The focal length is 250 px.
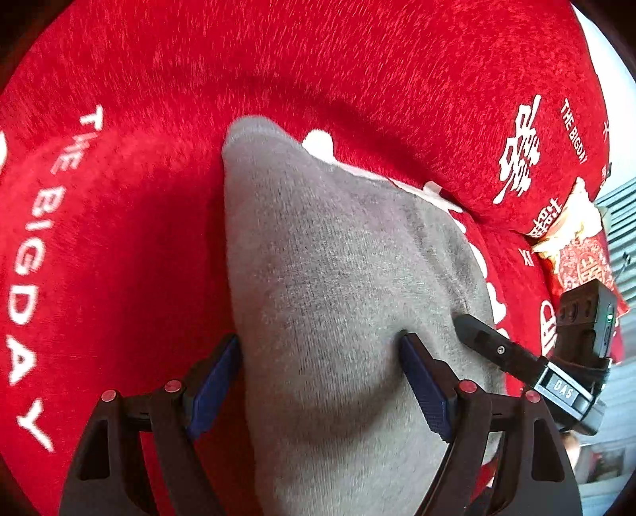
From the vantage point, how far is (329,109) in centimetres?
18.5

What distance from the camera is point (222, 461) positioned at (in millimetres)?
95

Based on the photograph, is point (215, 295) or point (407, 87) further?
point (407, 87)

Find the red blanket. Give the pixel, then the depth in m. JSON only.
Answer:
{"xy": [139, 246], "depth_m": 0.123}

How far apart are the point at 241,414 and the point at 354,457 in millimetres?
66

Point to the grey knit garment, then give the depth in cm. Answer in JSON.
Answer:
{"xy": [338, 278], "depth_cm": 10.5}

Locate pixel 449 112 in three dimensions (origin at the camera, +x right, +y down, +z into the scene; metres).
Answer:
(0.127, -0.157, 0.179)

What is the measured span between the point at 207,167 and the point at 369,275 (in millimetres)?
154

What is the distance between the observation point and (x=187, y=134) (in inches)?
6.87

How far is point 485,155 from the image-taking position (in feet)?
0.765

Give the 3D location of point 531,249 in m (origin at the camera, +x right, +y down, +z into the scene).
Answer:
(0.667, -0.070, 0.561)

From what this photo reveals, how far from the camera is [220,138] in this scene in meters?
0.188

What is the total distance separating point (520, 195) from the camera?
0.338 meters

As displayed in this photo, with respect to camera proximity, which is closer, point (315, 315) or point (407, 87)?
point (315, 315)

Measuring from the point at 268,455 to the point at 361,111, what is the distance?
245 mm

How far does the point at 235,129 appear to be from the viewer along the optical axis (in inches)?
6.51

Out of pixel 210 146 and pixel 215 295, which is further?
pixel 210 146

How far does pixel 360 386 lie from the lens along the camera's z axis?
3.44 inches

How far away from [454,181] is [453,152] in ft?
0.164
